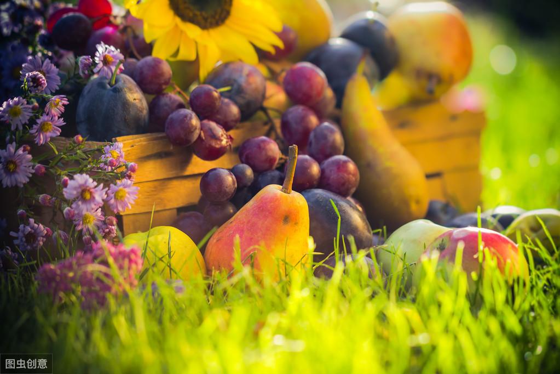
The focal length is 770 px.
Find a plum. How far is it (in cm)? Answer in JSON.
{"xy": [331, 221], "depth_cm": 46.8}
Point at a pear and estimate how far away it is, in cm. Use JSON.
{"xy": [381, 162], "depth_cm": 55.2}
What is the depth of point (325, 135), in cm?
51.5
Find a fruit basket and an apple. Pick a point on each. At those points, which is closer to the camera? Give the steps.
Fruit basket: at (410, 125), depth ~ 63.3 cm
Apple: at (408, 244), depth ~ 46.6 cm
Depths: 46.6 < 63.3
Closer: apple
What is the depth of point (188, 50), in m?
0.53
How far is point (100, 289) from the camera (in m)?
0.39
